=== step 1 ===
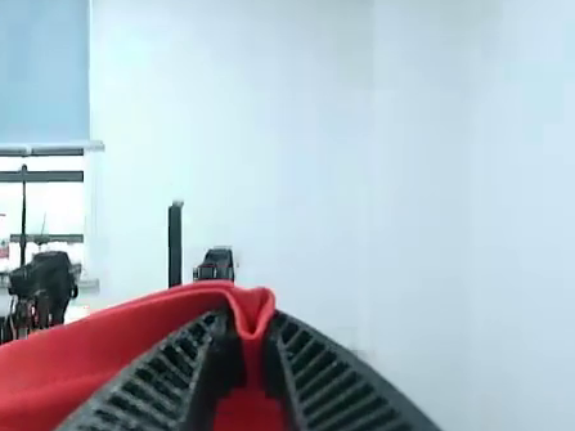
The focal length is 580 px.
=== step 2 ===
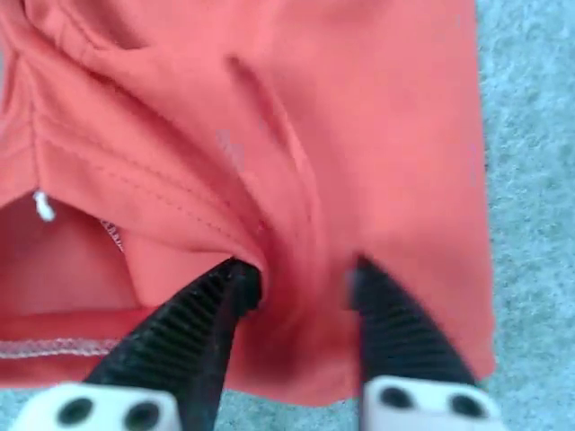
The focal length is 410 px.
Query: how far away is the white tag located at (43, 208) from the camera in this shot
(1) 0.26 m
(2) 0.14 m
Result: 2
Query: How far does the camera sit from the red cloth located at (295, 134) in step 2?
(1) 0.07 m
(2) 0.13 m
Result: 2
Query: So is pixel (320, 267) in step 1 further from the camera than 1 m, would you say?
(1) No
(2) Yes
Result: 2
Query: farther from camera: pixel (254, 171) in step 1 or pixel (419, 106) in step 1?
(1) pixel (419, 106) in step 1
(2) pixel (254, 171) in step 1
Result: 2
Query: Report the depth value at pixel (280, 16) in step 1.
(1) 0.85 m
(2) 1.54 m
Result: 2
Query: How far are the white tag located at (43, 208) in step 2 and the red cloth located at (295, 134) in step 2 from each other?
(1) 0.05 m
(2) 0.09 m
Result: 2
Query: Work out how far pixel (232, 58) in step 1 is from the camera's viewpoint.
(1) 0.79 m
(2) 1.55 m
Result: 2
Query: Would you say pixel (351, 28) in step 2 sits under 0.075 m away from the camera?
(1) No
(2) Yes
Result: 1
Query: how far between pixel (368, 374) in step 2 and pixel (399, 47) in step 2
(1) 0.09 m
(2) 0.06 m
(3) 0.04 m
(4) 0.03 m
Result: 1
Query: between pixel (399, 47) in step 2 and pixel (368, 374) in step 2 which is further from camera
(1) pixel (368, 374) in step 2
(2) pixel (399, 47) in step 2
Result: 2
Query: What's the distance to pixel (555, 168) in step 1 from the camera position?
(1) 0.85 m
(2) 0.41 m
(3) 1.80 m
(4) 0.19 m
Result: 1
